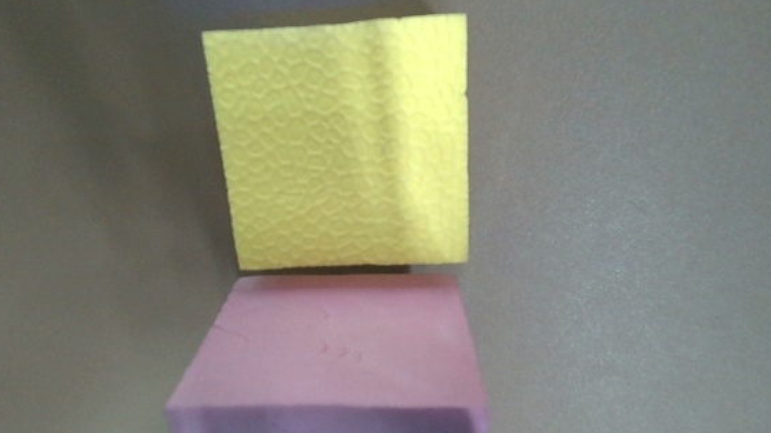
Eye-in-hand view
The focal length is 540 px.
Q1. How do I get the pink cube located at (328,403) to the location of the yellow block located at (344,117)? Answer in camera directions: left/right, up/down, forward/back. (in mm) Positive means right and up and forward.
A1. [+2, +64, +14]

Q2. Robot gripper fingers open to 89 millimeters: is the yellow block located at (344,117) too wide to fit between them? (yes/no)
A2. No.

